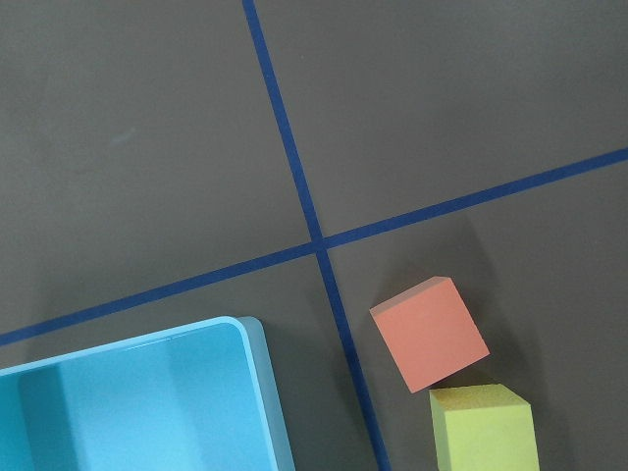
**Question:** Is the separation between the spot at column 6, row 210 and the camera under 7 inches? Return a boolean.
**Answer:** False

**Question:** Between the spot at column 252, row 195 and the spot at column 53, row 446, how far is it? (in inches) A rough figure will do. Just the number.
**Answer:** 11

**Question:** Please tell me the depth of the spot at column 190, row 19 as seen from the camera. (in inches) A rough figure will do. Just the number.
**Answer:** 16

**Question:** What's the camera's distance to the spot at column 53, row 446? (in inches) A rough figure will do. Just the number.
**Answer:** 15

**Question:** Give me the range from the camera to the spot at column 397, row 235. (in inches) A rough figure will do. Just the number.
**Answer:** 15

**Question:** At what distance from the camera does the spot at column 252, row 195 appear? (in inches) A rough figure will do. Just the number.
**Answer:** 16

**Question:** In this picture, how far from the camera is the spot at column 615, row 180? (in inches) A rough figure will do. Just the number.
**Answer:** 15

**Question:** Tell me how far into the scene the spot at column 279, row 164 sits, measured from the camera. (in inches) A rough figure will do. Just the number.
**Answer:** 16

